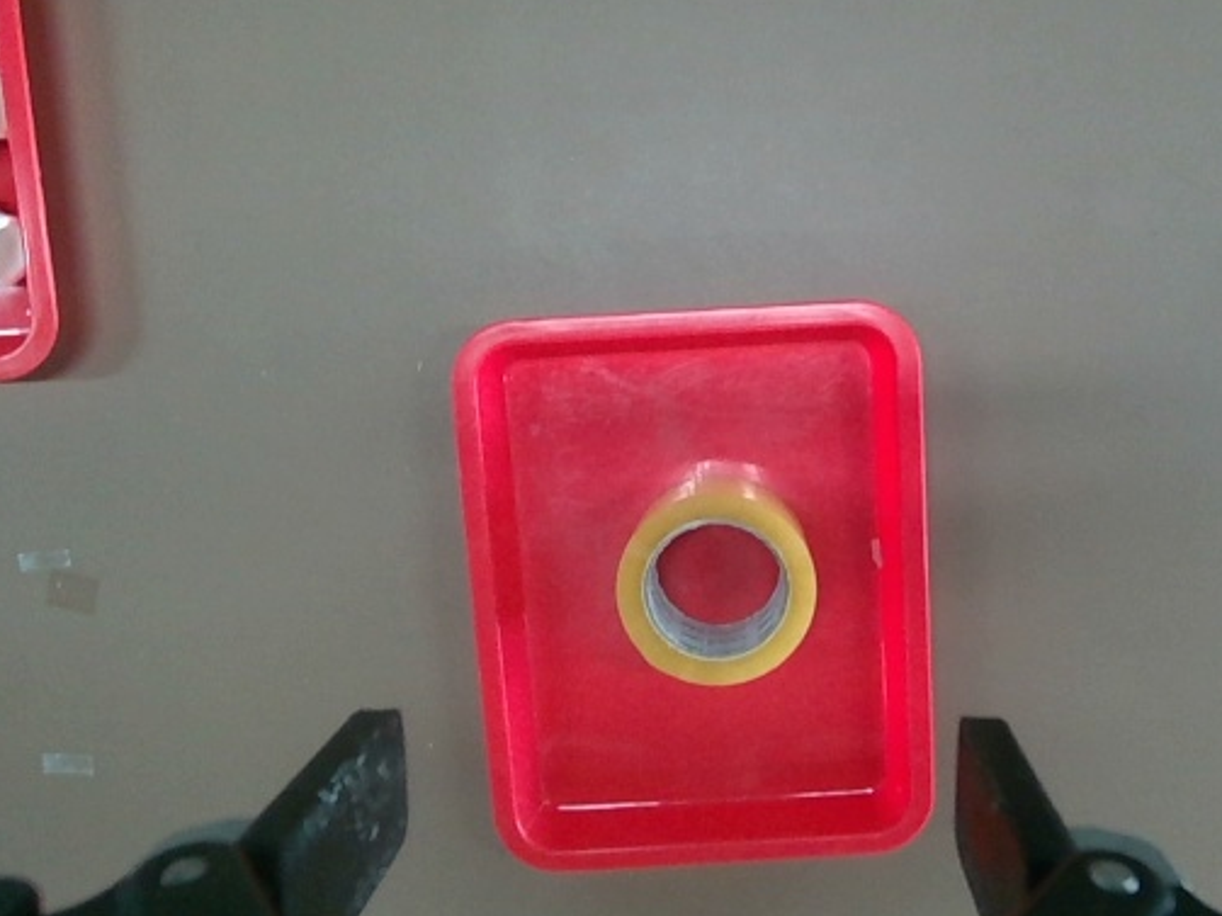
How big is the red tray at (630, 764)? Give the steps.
Real size ~ 33.2 cm
Edge pixels: (684, 314), (713, 860)
Size in the image = sqrt((713 - 684)**2 + (860 - 314)**2) = 547 px
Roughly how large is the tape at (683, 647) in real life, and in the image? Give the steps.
Real size ~ 11.7 cm
Edge pixels: (716, 477), (716, 683)
Size in the image = 683 - 477 = 206 px
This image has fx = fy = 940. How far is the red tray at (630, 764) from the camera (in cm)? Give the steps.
Depth = focal length * real size / size in the image = 940 * 33.2 / 547 = 57.1 cm
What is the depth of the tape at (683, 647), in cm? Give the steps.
Depth = focal length * real size / size in the image = 940 * 11.7 / 206 = 53.4 cm
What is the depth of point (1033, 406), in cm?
56.7
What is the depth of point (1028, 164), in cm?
55.0
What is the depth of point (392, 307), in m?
0.557
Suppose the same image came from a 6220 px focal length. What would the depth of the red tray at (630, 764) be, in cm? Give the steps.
Depth = focal length * real size / size in the image = 6220 * 33.2 / 547 = 377.5 cm
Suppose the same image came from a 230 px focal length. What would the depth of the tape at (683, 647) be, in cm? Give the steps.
Depth = focal length * real size / size in the image = 230 * 11.7 / 206 = 13.1 cm
